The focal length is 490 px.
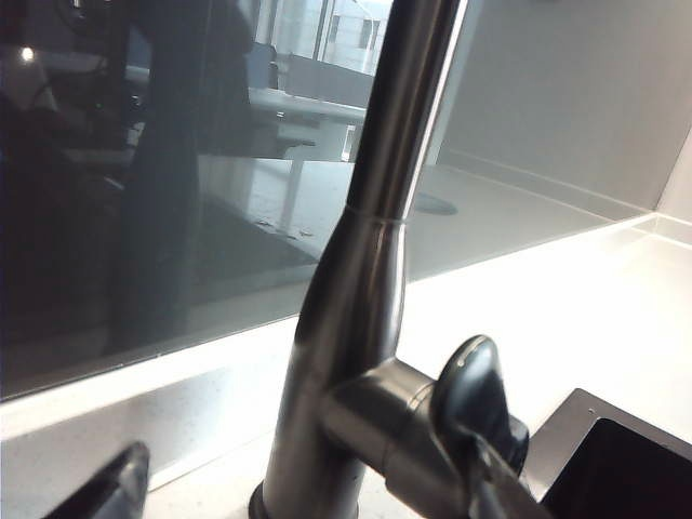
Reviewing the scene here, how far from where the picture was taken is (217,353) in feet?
0.761

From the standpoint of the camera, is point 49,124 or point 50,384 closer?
point 49,124

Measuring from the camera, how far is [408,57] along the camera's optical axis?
15.3 centimetres

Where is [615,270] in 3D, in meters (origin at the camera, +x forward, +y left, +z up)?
(0.824, -0.435, -0.017)

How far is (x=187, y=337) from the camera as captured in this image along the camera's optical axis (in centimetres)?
23.7

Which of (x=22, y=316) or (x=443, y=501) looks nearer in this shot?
(x=443, y=501)

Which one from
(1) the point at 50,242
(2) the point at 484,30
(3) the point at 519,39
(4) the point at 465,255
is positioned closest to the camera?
(1) the point at 50,242

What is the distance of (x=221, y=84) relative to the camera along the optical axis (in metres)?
0.203

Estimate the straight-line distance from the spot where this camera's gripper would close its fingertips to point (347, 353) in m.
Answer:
0.082

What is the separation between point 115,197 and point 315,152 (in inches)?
4.18

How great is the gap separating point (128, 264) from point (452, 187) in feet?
0.908

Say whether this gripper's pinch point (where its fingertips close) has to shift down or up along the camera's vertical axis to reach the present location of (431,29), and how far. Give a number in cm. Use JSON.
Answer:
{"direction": "up", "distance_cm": 10.9}

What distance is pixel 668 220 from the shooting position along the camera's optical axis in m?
1.167

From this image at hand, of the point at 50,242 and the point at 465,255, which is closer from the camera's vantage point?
the point at 50,242

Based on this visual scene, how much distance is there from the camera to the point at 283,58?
22.2 cm

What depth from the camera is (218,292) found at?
0.242m

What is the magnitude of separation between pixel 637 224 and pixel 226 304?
1.038 m

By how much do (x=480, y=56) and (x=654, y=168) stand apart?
0.815 m

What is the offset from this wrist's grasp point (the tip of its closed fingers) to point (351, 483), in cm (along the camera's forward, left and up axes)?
(10.1, -0.8, -5.1)

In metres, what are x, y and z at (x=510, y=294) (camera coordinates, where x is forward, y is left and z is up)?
(0.542, -0.172, -0.037)

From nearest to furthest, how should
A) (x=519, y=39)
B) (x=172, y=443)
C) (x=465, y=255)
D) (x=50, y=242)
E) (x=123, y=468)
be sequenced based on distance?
1. (x=123, y=468)
2. (x=50, y=242)
3. (x=172, y=443)
4. (x=519, y=39)
5. (x=465, y=255)

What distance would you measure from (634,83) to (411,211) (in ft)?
2.205

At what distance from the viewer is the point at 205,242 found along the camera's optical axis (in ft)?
0.740

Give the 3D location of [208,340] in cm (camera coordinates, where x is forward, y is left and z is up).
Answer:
(24.6, 7.3, -4.0)

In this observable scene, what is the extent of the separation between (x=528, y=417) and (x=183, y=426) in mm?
233

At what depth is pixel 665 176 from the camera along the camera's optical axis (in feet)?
3.710

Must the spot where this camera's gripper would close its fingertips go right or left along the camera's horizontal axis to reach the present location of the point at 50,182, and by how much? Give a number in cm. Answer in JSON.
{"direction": "left", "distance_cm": 9.4}
